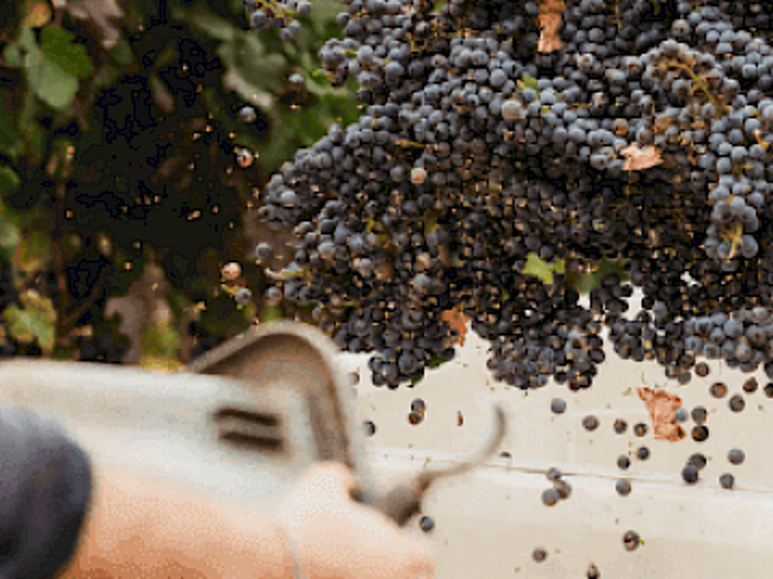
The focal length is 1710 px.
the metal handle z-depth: 1051 millimetres
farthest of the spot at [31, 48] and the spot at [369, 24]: the spot at [31, 48]
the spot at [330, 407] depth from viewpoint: 1017 millimetres
